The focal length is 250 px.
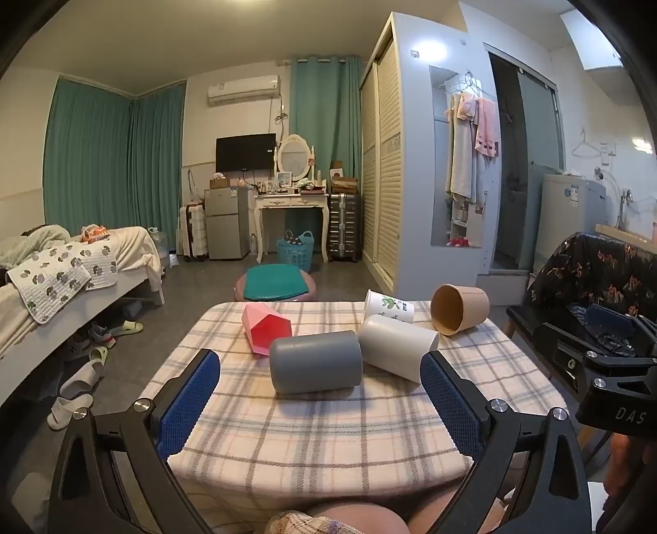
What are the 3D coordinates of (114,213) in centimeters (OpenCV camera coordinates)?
(-270.4, -89.6, 244.0)

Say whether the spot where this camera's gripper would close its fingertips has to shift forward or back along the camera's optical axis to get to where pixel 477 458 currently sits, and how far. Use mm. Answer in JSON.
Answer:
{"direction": "back", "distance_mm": 81}

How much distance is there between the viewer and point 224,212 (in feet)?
8.239

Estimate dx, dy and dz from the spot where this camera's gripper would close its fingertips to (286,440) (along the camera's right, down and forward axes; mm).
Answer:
(-33, 128, 89)

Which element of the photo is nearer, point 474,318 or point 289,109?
point 474,318

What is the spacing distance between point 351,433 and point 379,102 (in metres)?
2.303

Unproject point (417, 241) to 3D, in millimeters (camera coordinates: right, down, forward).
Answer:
(584, -236, 1406)

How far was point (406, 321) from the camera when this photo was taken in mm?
385

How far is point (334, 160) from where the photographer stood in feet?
8.652

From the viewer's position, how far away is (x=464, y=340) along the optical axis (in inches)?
14.83

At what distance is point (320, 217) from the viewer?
2.657 m

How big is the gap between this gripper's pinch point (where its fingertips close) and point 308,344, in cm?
15.2

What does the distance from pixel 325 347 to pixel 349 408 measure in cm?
7.9

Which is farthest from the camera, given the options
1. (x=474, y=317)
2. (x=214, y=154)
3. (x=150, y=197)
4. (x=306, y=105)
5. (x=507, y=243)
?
(x=150, y=197)

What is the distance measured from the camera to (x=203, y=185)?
9.005ft

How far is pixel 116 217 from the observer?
8.202 ft

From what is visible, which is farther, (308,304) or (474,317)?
(308,304)

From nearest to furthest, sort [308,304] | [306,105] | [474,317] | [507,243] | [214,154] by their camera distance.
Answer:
[474,317], [308,304], [507,243], [306,105], [214,154]

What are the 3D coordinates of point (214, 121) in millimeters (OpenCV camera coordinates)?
(-1284, -1968, 2461)

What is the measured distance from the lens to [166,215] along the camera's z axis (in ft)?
9.476

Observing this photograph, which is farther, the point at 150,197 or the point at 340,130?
the point at 150,197

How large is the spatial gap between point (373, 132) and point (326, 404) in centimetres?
234.0

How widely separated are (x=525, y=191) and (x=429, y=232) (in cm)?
114.0

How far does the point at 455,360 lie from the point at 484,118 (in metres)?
1.535

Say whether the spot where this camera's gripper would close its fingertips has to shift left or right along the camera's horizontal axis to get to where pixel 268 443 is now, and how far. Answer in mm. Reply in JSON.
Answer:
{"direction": "left", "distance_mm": 51}

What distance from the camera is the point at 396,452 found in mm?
200

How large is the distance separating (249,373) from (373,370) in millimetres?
170
